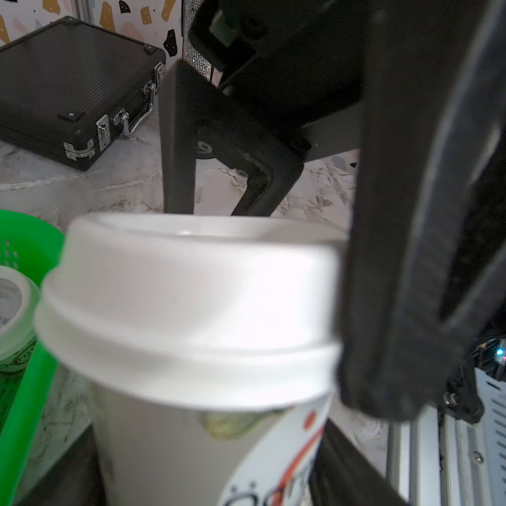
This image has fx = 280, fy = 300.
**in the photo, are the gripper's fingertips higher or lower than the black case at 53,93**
lower

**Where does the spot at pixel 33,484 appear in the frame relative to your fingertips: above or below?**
below

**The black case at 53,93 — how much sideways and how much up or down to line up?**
21 centimetres left, 11 centimetres up

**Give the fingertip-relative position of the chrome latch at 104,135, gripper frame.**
15 centimetres left, 6 centimetres up, 37 centimetres forward

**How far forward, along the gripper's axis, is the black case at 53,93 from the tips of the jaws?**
38 centimetres

